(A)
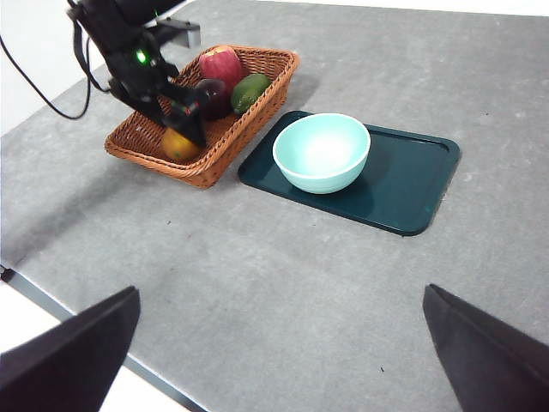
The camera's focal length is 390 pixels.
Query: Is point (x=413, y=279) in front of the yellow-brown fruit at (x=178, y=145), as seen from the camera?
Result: yes
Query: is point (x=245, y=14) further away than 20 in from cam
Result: yes
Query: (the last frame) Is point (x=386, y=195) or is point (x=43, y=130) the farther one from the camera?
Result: point (x=43, y=130)
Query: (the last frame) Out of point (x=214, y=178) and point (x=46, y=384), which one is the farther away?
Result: point (x=214, y=178)
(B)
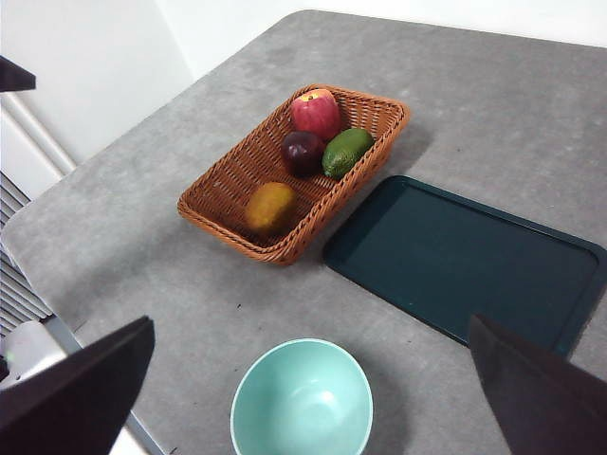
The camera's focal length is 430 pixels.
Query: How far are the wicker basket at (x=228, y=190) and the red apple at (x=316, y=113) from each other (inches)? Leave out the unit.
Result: 6.3
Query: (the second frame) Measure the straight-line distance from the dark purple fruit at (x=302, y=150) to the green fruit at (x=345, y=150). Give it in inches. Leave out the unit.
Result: 2.3
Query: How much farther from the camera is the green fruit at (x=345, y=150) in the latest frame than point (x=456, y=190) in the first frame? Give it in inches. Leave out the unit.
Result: 2.9
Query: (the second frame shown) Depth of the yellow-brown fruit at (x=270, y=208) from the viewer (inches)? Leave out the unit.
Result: 20.1
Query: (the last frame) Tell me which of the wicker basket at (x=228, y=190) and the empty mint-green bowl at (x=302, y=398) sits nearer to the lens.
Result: empty mint-green bowl
